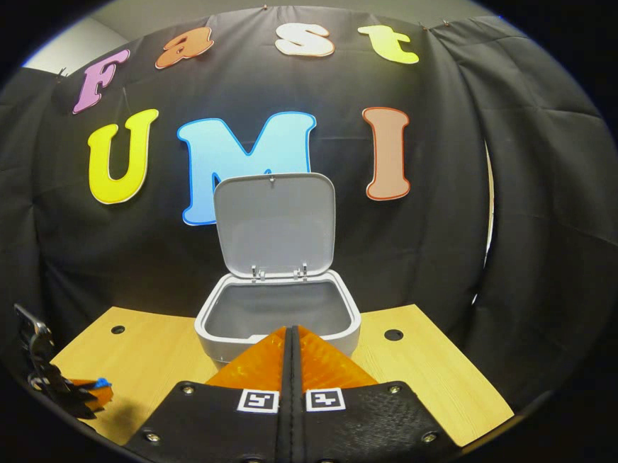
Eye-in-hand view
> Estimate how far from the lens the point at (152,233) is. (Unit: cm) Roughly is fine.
51 cm
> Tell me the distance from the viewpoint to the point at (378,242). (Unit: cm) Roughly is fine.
61 cm
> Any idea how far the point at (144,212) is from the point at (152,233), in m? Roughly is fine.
0.07 m
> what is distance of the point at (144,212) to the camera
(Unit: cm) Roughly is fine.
49 cm
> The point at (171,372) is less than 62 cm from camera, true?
Yes
